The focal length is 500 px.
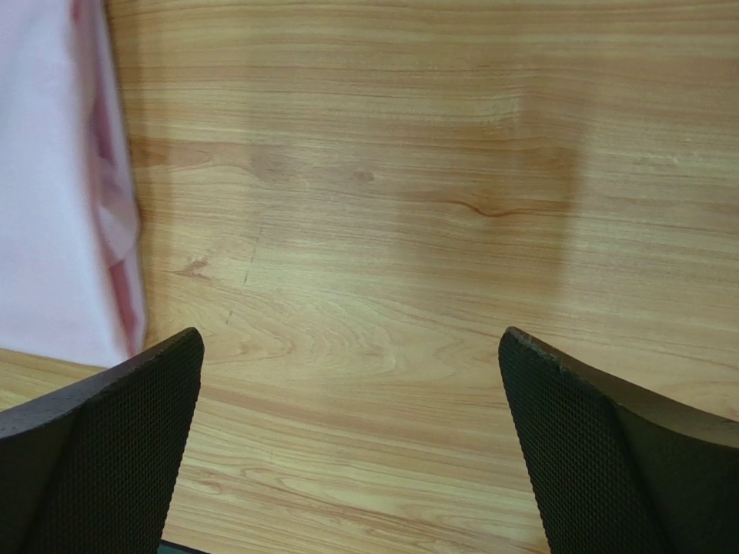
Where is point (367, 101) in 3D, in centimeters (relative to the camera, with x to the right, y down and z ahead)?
(-0.1, -8.0, 22.5)

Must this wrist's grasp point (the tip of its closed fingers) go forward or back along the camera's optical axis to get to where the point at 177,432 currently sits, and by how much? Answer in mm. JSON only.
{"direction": "back", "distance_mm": 25}

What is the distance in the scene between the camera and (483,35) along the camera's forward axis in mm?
206

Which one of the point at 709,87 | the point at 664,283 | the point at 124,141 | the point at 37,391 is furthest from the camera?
the point at 37,391

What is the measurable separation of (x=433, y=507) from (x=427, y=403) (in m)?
0.065

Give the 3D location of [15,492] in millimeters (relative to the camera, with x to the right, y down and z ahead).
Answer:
(-48, 29, 66)

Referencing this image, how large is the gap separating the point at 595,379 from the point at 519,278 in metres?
0.133

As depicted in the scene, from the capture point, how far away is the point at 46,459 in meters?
0.072

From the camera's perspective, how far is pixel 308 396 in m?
0.278

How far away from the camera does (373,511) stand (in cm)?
28.8

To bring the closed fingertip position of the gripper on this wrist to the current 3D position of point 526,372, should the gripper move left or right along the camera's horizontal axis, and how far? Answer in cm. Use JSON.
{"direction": "right", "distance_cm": 4.4}

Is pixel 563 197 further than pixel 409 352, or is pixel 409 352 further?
pixel 409 352

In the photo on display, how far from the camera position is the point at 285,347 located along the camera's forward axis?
0.272 m

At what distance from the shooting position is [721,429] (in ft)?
0.244

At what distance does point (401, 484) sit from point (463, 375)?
78 millimetres

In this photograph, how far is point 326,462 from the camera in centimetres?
28.7

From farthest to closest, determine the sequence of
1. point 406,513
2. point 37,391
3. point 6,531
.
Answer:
point 37,391 → point 406,513 → point 6,531

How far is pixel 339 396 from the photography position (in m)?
0.273

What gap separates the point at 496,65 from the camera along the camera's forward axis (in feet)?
0.682

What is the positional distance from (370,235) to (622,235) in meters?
0.111

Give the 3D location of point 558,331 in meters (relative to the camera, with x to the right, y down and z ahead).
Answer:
(0.088, 0.025, 0.233)

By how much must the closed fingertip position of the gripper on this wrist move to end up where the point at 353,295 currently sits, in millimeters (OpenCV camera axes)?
(-3, -7, 104)

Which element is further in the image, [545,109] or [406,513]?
[406,513]

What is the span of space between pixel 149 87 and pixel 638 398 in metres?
0.256

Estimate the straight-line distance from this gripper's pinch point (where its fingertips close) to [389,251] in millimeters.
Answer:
98

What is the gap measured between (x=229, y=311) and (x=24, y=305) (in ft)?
0.388

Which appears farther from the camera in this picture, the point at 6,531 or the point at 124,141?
the point at 124,141
